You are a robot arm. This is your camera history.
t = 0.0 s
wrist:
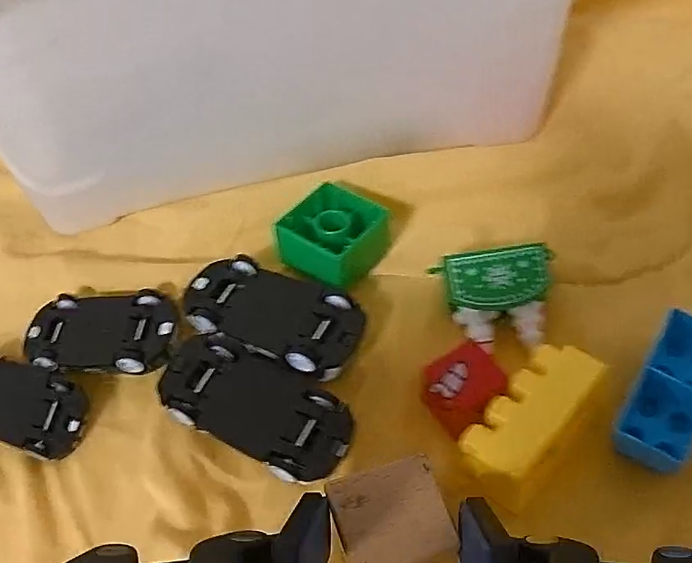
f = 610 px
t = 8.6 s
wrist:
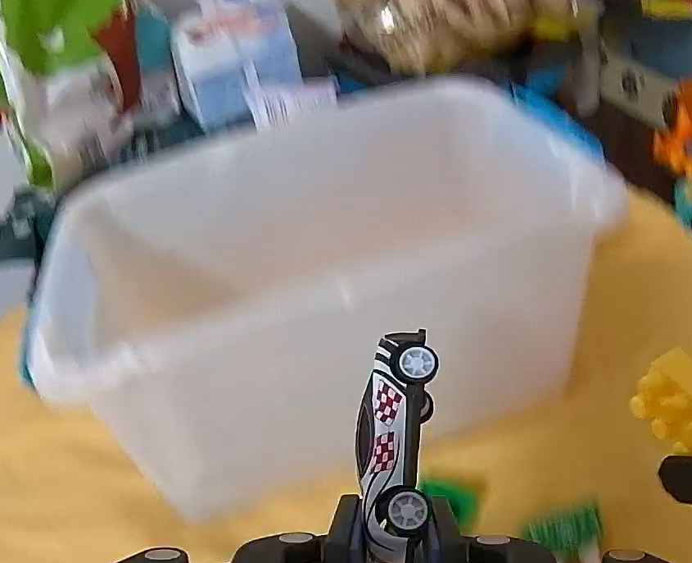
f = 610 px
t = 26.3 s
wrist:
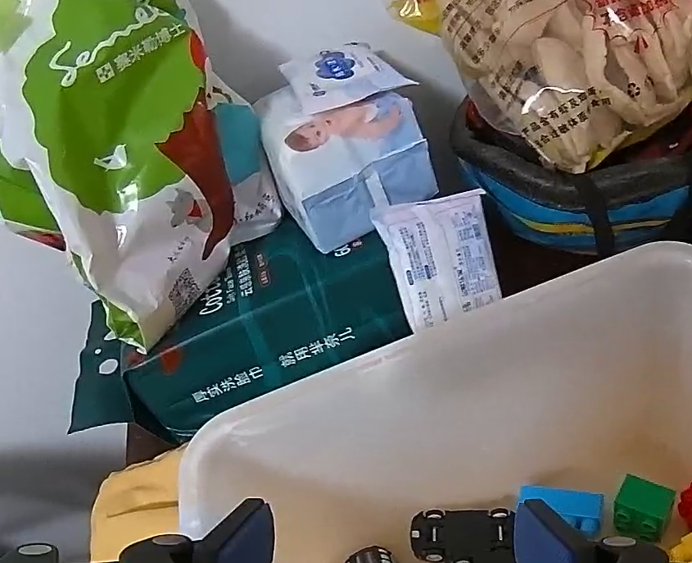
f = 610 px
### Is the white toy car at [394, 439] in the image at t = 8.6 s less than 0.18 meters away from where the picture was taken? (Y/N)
Y

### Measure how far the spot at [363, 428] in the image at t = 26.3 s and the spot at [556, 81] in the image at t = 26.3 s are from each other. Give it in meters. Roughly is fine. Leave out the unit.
0.28

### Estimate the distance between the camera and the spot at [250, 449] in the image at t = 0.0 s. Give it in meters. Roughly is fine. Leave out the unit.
0.18

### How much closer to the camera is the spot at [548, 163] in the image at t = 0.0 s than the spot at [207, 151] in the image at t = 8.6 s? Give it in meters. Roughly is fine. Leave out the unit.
0.11

